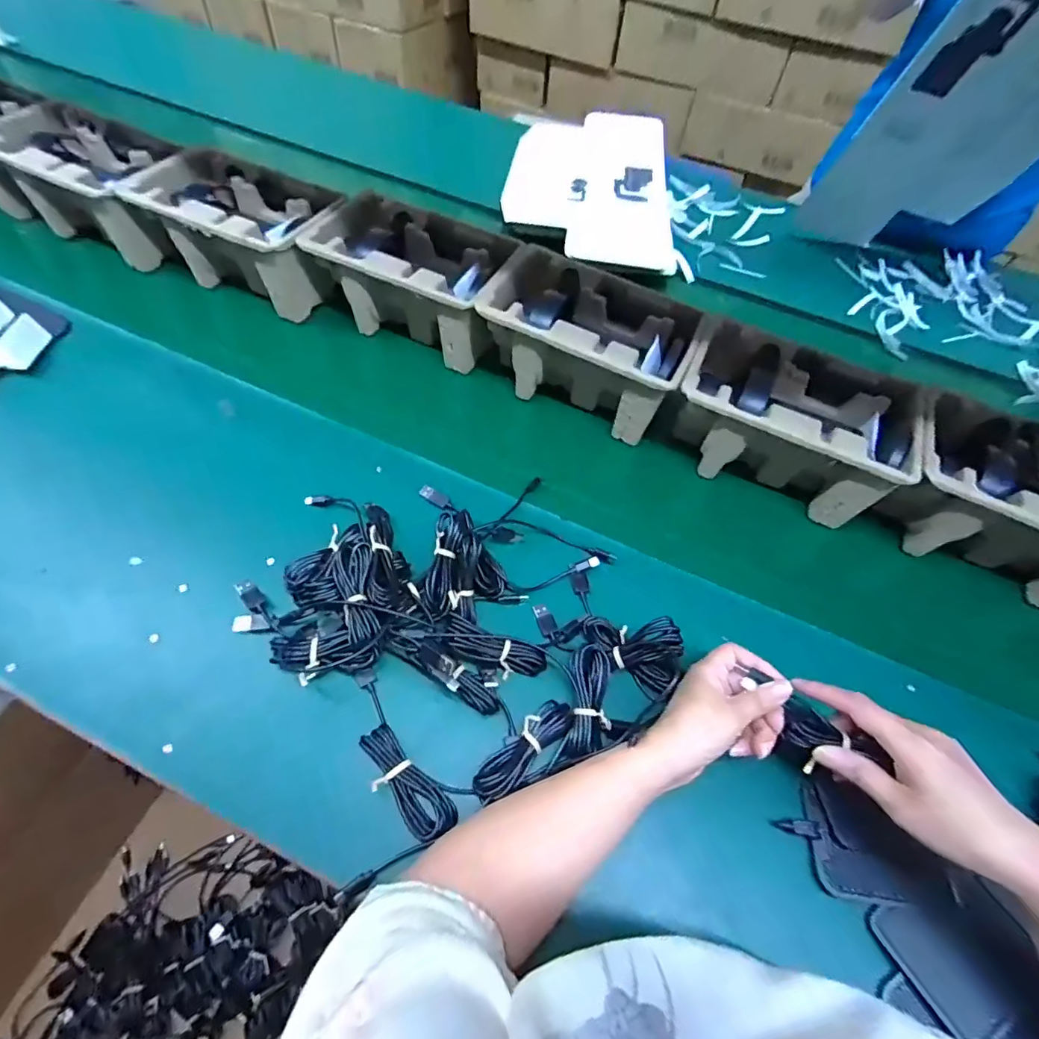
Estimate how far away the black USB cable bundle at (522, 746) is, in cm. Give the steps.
Endpoints: (568, 704), (479, 801)
Real span ≈ 9.8 cm
Apparent span = √((568 − 479)² + (801 − 704)²) = 132 px
Focal length ≈ 510 px
Distance from the camera = focal length × real span ÷ apparent span = 510 × 9.8 ÷ 132 = 37.9 cm
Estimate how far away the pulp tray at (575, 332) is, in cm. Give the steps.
Endpoints: (474, 300), (678, 386)
Real span ≈ 25.3 cm
Apparent span = √((678 − 474)² + (386 − 300)²) = 221 px
Distance from the camera = focal length × real span ÷ apparent span = 510 × 25.3 ÷ 221 = 58.4 cm
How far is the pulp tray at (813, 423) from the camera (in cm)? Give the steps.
Endpoints: (681, 387), (920, 475)
Real span ≈ 27.0 cm
Apparent span = √((920 − 681)² + (475 − 387)²) = 255 px
Distance from the camera = focal length × real span ÷ apparent span = 510 × 27.0 ÷ 255 = 54.0 cm
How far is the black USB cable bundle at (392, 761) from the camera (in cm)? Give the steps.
Endpoints: (358, 678), (452, 827)
Real span ≈ 13.3 cm
Apparent span = √((452 − 358)² + (827 − 678)²) = 176 px
Distance from the camera = focal length × real span ÷ apparent span = 510 × 13.3 ÷ 176 = 38.5 cm
